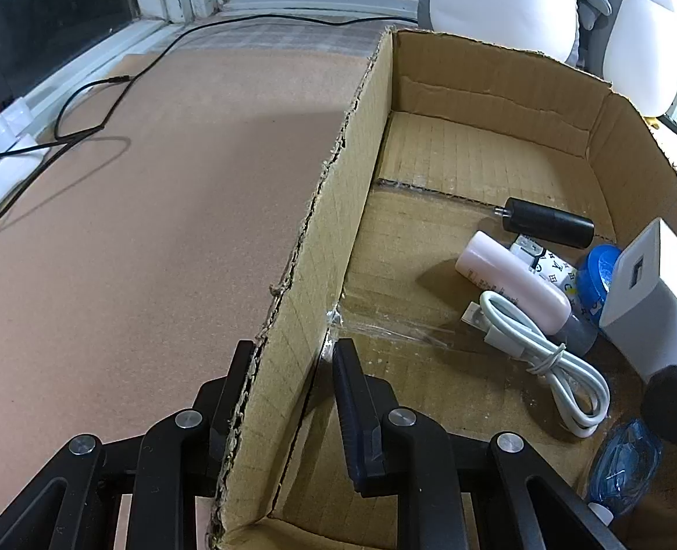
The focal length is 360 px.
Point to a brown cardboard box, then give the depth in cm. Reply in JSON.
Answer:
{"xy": [305, 243], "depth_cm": 8.9}

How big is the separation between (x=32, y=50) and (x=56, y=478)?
17.33 inches

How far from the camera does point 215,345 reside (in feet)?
0.453

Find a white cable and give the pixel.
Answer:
[555,367]

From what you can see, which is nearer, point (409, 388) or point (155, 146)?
point (409, 388)

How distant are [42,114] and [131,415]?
331 millimetres

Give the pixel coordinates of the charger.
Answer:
(666,296)

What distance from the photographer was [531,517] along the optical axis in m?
0.050

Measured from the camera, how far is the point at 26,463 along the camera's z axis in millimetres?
97

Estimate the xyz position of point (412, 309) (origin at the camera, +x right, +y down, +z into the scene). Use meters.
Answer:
(0.030, 0.014, 0.144)

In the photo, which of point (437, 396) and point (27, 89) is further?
point (27, 89)

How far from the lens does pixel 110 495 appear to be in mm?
56

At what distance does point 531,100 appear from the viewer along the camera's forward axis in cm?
19.4

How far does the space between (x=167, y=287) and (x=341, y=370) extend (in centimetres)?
9.7

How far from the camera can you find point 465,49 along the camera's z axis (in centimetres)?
18.2

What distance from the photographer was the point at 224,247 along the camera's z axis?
6.51 inches

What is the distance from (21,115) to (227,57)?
208 mm

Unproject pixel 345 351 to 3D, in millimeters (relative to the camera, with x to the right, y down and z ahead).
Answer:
(3, 24, 112)

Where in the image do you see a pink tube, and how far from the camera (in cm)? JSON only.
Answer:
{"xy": [515, 278], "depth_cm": 13.3}

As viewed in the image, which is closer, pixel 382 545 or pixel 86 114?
pixel 382 545

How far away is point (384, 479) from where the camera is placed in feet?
0.222
